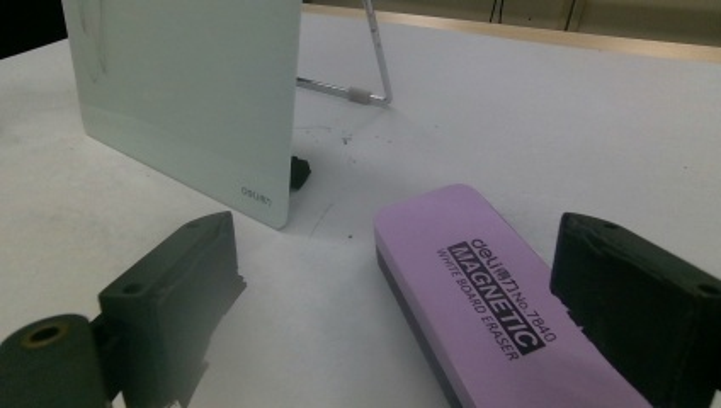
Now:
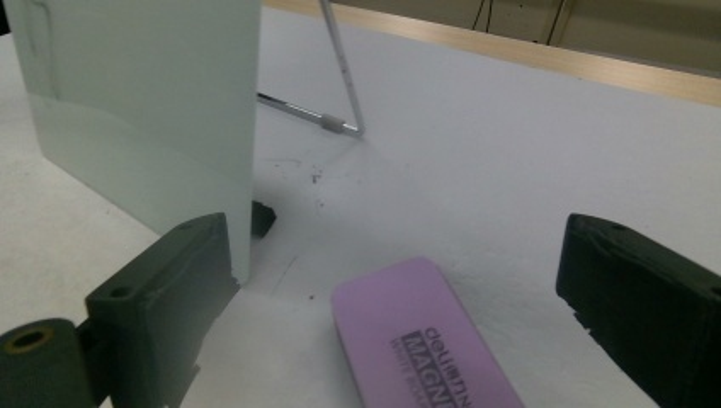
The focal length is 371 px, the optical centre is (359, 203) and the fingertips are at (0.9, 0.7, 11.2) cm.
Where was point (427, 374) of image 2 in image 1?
[477, 276]
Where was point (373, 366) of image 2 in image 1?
[421, 272]
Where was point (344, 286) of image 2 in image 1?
[388, 209]
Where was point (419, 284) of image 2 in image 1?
[461, 205]
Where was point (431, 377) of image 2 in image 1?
[482, 278]
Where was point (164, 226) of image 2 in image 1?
[203, 186]
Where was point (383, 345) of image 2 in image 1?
[430, 256]
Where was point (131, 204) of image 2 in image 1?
[171, 166]
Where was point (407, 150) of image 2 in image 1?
[434, 114]
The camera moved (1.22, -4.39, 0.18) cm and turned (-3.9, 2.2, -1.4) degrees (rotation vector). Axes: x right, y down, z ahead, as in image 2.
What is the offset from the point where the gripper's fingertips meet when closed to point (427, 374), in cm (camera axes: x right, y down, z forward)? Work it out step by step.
In image 1: (477, 276)
Lens distortion: small
Without the rotation = (477, 276) rotated by (3.9, -2.2, 1.4) degrees = (459, 252)
Parallax in y = 252 - 374 = -122 px
Pixels from centre = 252 - 203 = 49 px
Depth = (focal length * move down - pixels from centre * move ahead) / parallax = (371 * (-4.39) - 49 * 0.18) / (-122) = (-1628.69 - 8.82) / (-122) = -1637.51 / (-122) = 13.4 cm
Right of the camera = (x - centre x) * depth / focal length = (427 - 359) * 13.4 / 371 = 2.5 cm
Down from the camera = (y - centre y) * depth / focal length = (374 - 203) * 13.4 / 371 = 6.2 cm
From the fingertips = (right, down, depth) - fingertips = (2.5, 6.2, 13.4) - (0.9, 0.7, 11.2) = (1.6, 5.5, 2.2) cm
Is that point where the fingertips would close? no
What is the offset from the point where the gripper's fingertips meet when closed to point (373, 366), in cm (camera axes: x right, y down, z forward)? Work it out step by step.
In image 1: (421, 272)
Lens distortion: small
Without the rotation = (421, 272) rotated by (3.9, -2.2, 1.4) degrees = (405, 247)
Parallax in y = 247 - 366 = -119 px
Pixels from centre = 247 - 203 = 44 px
Depth = (focal length * move down - pixels from centre * move ahead) / parallax = (371 * (-4.39) - 44 * 0.18) / (-119) = (-1628.69 - 7.92) / (-119) = -1636.61 / (-119) = 13.8 cm
Right of the camera = (x - centre x) * depth / focal length = (373 - 359) * 13.8 / 371 = 0.5 cm
Down from the camera = (y - centre y) * depth / focal length = (366 - 203) * 13.8 / 371 = 6.1 cm
From the fingertips = (right, down, depth) - fingertips = (0.5, 6.1, 13.8) - (0.9, 0.7, 11.2) = (-0.4, 5.4, 2.6) cm
Is that point where the fingertips would close? no
